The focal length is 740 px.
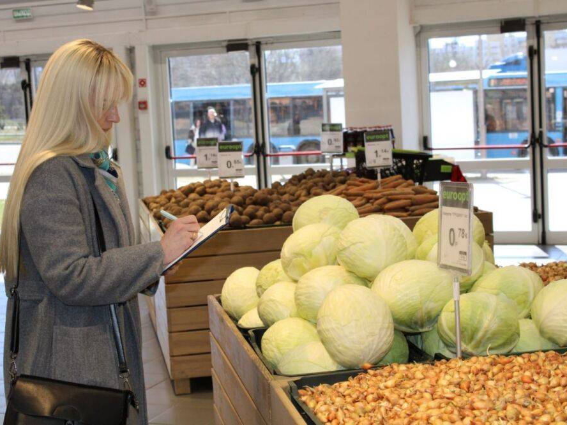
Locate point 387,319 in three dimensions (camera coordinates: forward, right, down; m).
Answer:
(1.96, 0.28, 0.28)

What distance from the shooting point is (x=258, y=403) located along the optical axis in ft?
6.66

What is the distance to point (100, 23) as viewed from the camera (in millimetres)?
10017

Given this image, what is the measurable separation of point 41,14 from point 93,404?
9411 mm

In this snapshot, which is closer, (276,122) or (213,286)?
(213,286)

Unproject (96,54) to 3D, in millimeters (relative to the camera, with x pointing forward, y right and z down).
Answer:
(1862, -476, -401)

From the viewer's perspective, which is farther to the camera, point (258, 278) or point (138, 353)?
point (258, 278)

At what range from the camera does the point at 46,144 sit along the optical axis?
6.00ft

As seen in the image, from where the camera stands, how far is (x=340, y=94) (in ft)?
31.7

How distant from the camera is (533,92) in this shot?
28.6ft

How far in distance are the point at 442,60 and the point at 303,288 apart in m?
7.38

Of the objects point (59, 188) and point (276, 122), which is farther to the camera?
point (276, 122)

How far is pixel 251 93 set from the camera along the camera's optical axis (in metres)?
9.81

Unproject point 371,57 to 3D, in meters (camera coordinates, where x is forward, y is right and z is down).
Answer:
(7.59, 0.91, -1.60)

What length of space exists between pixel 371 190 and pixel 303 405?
3272mm

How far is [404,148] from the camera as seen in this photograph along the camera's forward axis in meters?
8.03

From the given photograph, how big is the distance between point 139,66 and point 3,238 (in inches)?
323

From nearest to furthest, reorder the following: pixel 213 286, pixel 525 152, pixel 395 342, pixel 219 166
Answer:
pixel 395 342
pixel 213 286
pixel 219 166
pixel 525 152

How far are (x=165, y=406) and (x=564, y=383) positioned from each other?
3.04 metres

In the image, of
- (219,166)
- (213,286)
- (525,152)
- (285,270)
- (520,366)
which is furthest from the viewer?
(525,152)

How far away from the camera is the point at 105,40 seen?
9831 mm

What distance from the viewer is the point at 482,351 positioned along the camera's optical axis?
196 cm

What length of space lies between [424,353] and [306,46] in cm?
793
